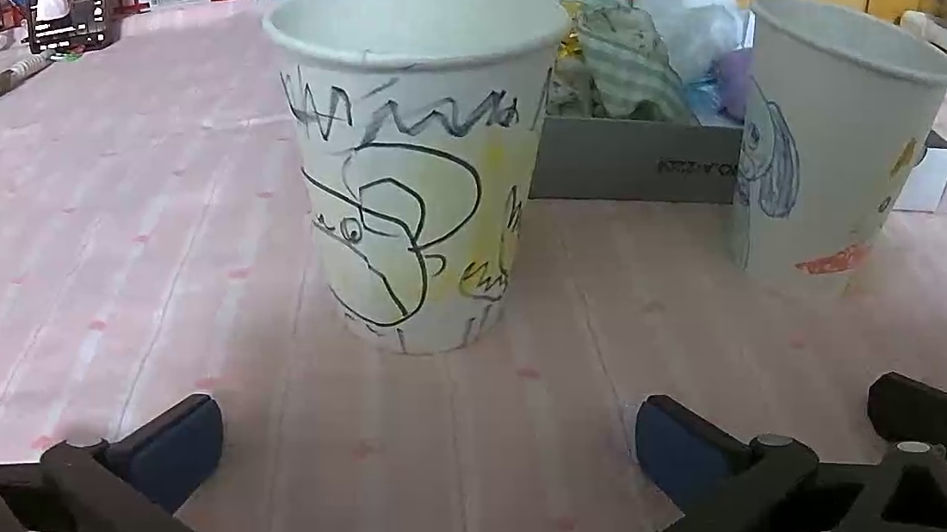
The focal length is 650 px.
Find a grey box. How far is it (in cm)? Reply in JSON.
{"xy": [635, 157], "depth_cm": 22.9}
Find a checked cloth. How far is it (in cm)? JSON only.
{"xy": [622, 63], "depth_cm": 21.5}
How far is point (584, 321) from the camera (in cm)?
18.8
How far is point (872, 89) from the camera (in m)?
0.14
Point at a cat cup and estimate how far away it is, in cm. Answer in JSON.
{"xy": [837, 145], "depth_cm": 16.0}
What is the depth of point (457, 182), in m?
0.14
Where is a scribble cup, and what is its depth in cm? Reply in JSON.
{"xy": [416, 162], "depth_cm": 13.7}
